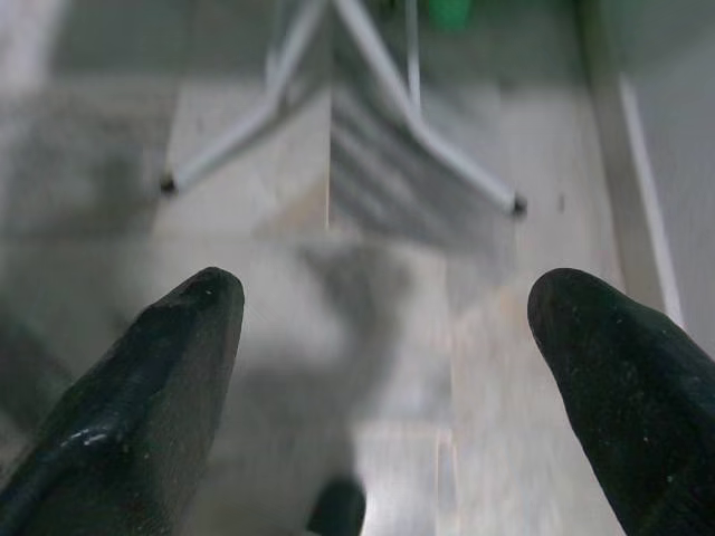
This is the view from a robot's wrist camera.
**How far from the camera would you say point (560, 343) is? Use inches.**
Close to 3 inches.

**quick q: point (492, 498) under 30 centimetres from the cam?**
no

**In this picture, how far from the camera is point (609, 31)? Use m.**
Close to 0.80 metres.

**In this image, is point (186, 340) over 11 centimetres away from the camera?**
no

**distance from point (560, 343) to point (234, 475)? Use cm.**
Approximately 66 centimetres.

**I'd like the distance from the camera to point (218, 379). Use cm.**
Depth: 9 centimetres.

